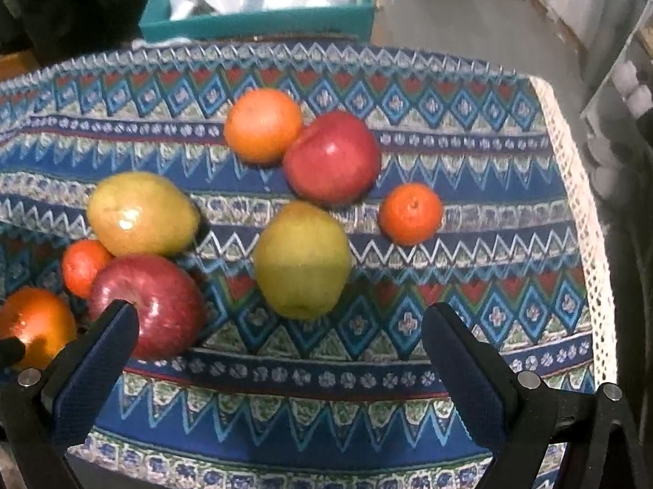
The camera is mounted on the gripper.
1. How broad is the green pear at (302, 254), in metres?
It's about 0.061 m across.
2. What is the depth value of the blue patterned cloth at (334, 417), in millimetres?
The depth is 189 mm.
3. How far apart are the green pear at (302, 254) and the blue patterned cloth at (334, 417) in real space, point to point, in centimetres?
10.7 cm or so.
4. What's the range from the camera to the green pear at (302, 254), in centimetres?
20.3 cm, roughly.
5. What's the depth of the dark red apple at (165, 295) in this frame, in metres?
It's 0.186 m away.
